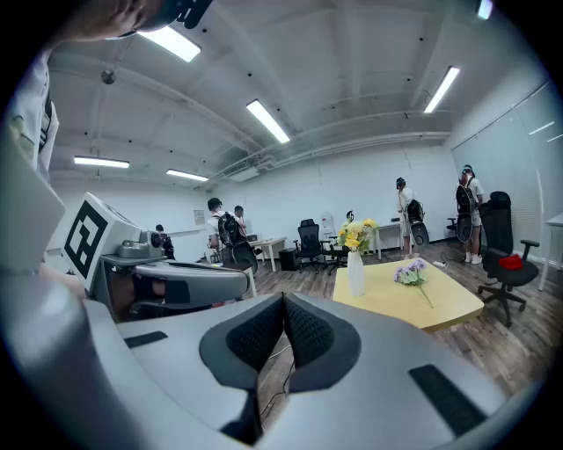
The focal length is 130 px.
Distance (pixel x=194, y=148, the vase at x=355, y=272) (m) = 4.6
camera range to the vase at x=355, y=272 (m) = 0.5
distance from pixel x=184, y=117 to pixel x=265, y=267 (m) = 4.5
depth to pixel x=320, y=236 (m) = 3.8
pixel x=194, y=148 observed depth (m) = 3.1
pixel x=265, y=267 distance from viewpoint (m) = 4.1
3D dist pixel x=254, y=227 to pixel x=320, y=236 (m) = 2.4
